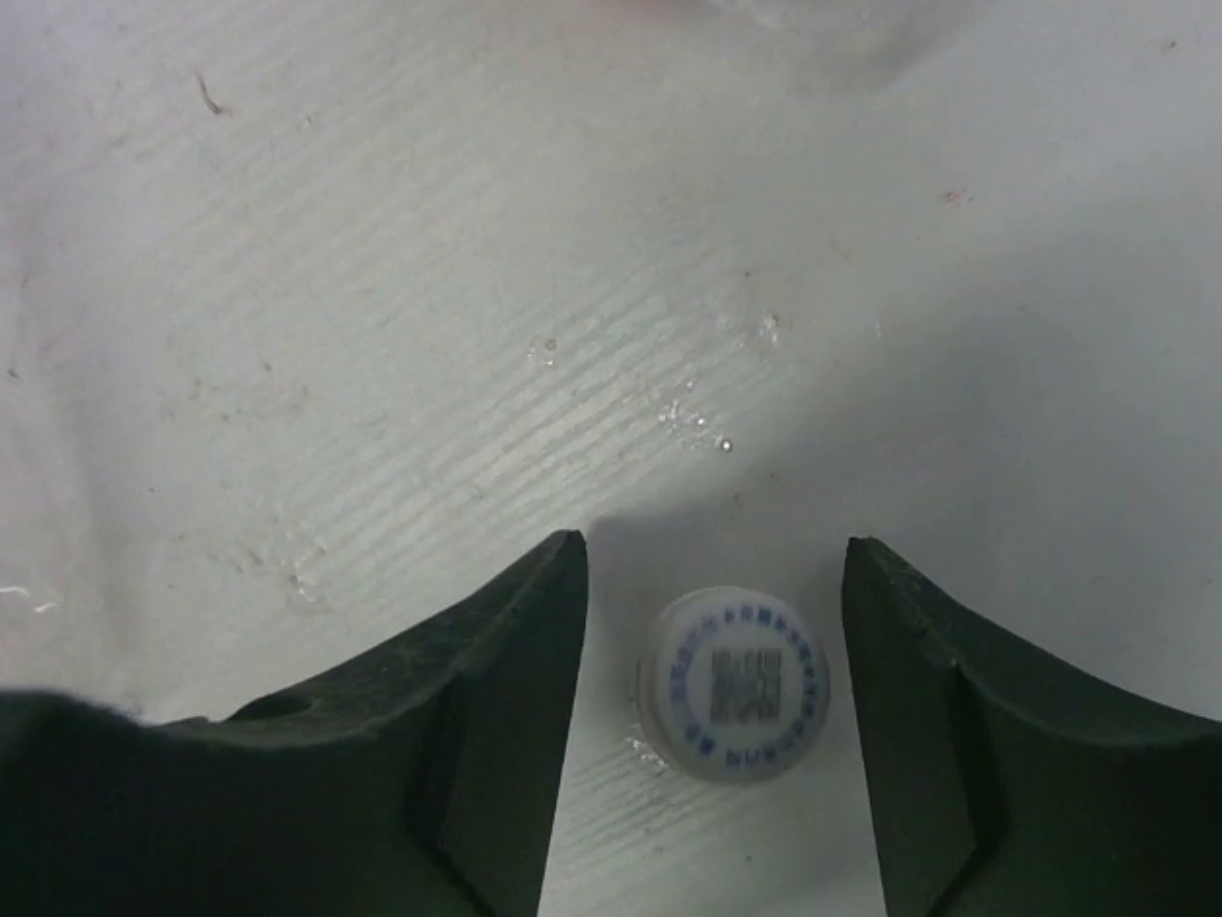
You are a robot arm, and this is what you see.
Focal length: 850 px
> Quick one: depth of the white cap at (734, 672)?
5.8 inches
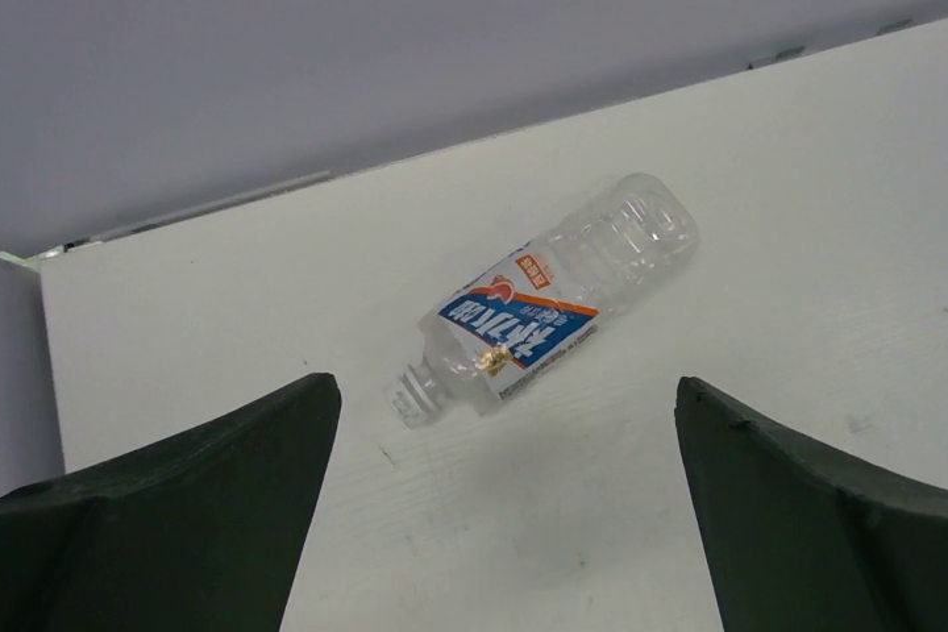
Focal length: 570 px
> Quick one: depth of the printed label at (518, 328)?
11.9 inches
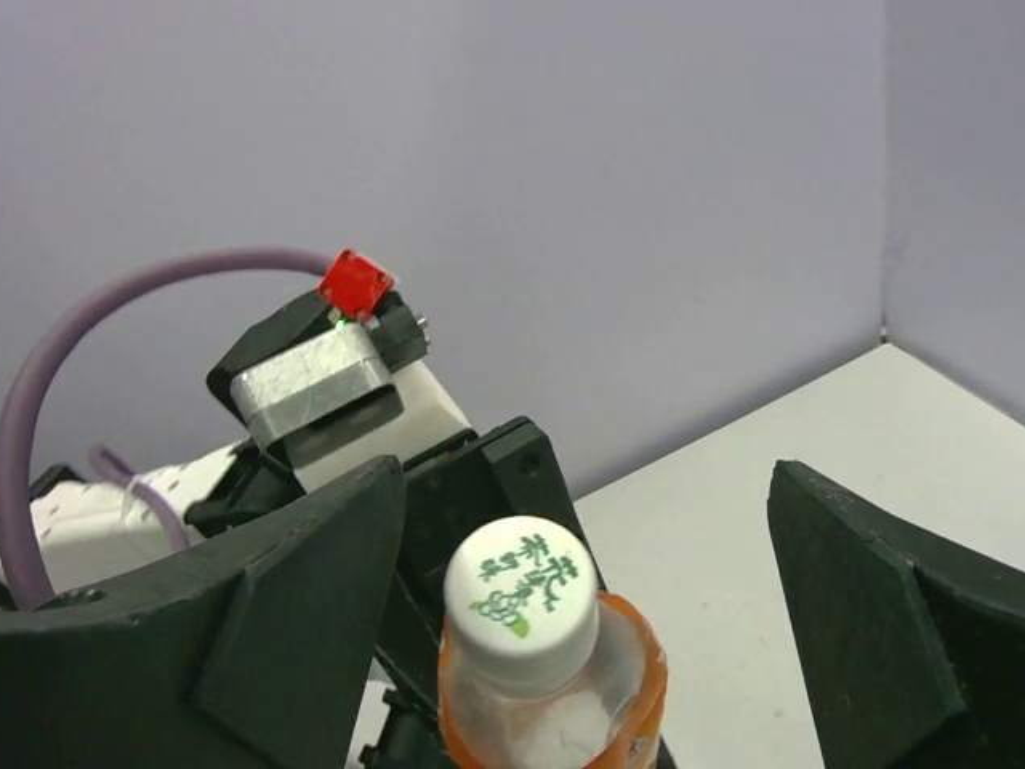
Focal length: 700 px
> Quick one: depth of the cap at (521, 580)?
5.3 inches
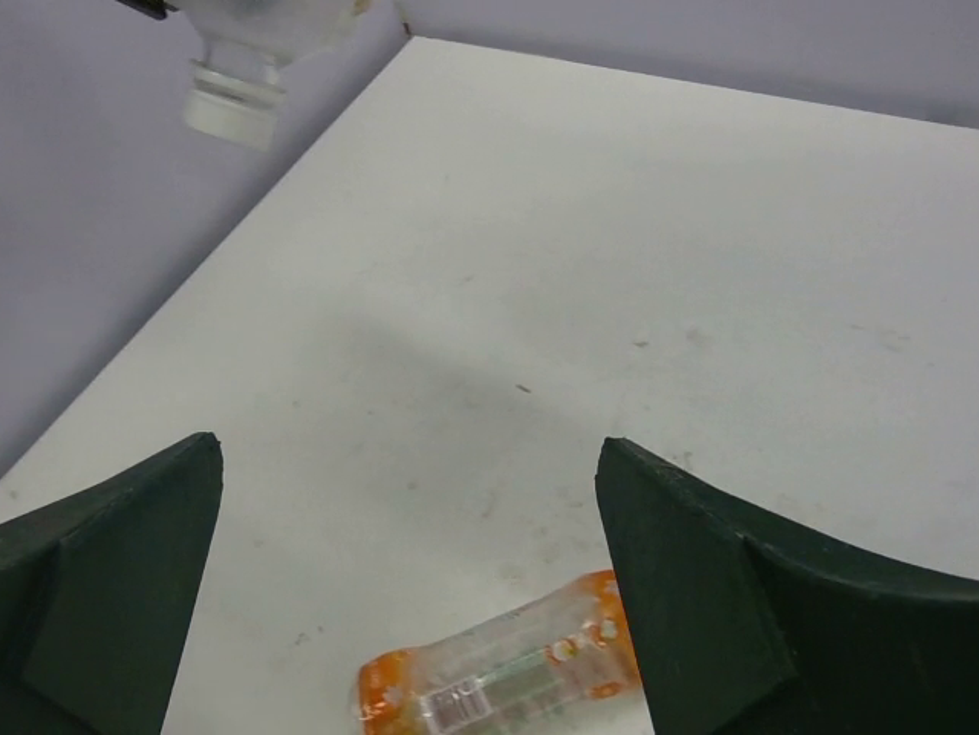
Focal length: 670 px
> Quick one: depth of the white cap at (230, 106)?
8.5 inches
